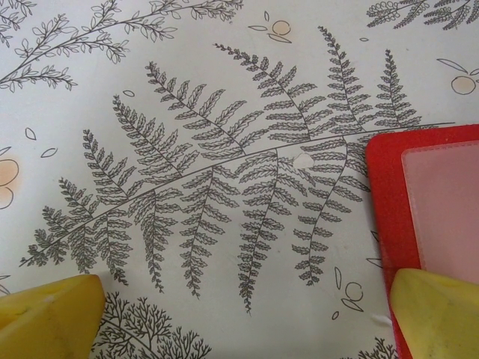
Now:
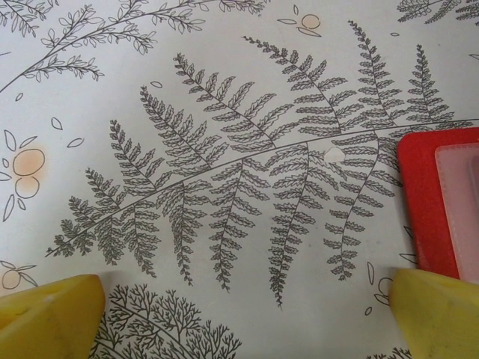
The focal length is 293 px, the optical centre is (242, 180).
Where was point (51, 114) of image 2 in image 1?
[25, 125]
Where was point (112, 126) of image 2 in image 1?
[85, 136]
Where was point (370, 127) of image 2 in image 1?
[339, 133]
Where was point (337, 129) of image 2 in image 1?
[306, 135]
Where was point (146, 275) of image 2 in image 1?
[118, 283]
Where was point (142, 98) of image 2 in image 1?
[115, 107]
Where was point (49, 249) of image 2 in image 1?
[23, 259]
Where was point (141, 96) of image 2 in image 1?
[114, 105]
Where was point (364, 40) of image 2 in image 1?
[333, 45]
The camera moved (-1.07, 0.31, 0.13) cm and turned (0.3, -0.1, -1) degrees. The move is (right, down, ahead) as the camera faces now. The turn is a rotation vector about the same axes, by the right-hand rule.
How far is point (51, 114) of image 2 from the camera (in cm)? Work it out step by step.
Same point in image 1: (25, 125)
Lens distortion: small
Corrected for the turn = (25, 125) rotated by (-0.3, 0.1, 1) degrees = (27, 123)
Disparity in x = 27 - 51 = -24 px
Pixels from centre = 27 - 242 = -215 px
Depth = (focal length * move right - pixels from centre * move ahead) / disparity = (293 * (-1.07) - (-215) * 0.13) / (-24) = (-313.51 - (-27.95)) / (-24) = -285.56 / (-24) = 11.9 cm
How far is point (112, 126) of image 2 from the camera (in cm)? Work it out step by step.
Same point in image 1: (85, 136)
Lens distortion: small
Corrected for the turn = (85, 136) rotated by (-0.3, 0.1, 1) degrees = (87, 135)
Disparity in x = 87 - 112 = -25 px
Pixels from centre = 87 - 242 = -155 px
Depth = (focal length * move right - pixels from centre * move ahead) / disparity = (293 * (-1.07) - (-155) * 0.13) / (-25) = (-313.51 - (-20.15)) / (-25) = -293.36 / (-25) = 11.7 cm
